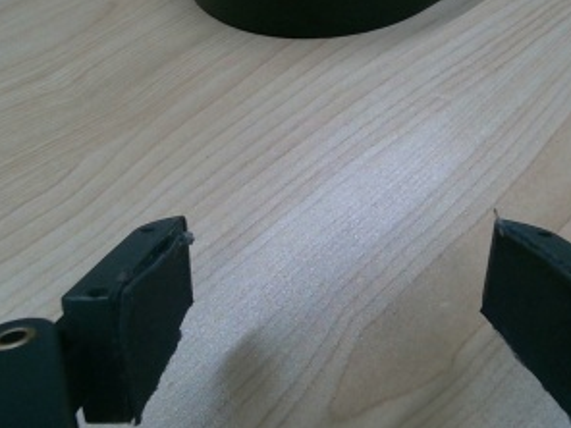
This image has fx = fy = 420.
Operator: Which has the larger distance to the camera, the surface at (340, 340) or the surface at (361, 6)?
Robot: The more distant is the surface at (361, 6).
Operator: distance from camera to the surface at (456, 85)?
Robot: Approximately 0.163 metres.
Operator: What depth would a depth sensor at the camera report for the surface at (12, 184)?
Robot: 0.160 metres, roughly.
Operator: What's the distance from my viewpoint to the surface at (267, 220)?
Robot: Roughly 0.139 metres from the viewpoint.
Operator: Of the two, the surface at (190, 14) and the surface at (423, 135), which is closest to the camera?
Robot: The surface at (423, 135) is in front.
